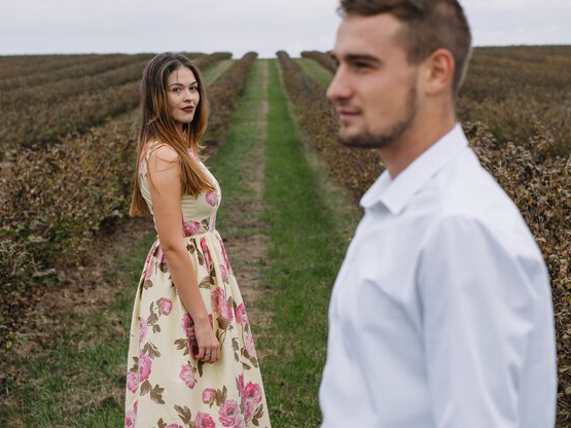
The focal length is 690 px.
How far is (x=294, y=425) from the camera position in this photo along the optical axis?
4.48m

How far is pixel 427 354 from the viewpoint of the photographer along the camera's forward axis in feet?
3.66

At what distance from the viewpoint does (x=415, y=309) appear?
112 centimetres

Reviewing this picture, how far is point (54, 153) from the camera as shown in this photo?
7.69m

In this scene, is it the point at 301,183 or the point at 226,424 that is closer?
the point at 226,424

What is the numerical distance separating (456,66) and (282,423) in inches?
143

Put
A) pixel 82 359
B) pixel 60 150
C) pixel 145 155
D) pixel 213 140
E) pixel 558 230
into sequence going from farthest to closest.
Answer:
pixel 213 140 → pixel 60 150 → pixel 82 359 → pixel 558 230 → pixel 145 155

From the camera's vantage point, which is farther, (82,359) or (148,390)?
(82,359)

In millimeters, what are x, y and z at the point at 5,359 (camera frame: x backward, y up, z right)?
(-5377, -1129, -2170)

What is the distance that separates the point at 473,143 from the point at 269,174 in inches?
309

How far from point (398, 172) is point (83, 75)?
4139 centimetres

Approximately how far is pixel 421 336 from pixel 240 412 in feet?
6.81

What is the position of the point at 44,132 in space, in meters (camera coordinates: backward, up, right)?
(-14.64, 1.73, -5.08)

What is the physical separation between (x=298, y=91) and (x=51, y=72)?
1841 centimetres

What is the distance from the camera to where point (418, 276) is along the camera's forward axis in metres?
1.11

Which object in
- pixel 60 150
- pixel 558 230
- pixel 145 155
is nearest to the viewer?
pixel 145 155

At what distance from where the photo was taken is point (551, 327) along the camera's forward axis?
1197 mm

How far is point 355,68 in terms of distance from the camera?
1.28 metres

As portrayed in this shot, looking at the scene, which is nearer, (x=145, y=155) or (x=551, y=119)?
(x=145, y=155)

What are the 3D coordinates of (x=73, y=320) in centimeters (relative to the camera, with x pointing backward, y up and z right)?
(-623, -96, -191)

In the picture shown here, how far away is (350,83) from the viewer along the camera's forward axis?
129cm

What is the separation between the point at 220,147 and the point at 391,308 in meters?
16.7

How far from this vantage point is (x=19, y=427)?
442cm
